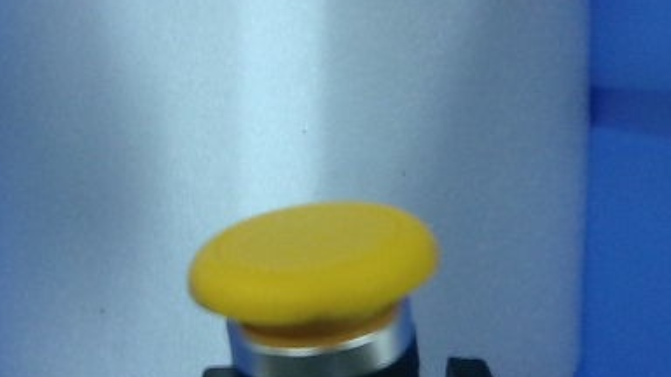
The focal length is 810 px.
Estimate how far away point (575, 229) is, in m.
0.24
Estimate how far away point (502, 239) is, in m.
0.24
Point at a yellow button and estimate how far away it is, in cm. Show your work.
Location: (308, 269)
Opposite edges: (190, 288), (437, 252)
Size in the image = sqrt((437 - 190)^2 + (288 - 252)^2) = 250 px
True size: about 4.3 cm
Distance from the camera = focal length * true size / size in the image = 810 * 4.3 / 250 = 13.9 cm
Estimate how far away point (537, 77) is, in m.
0.23
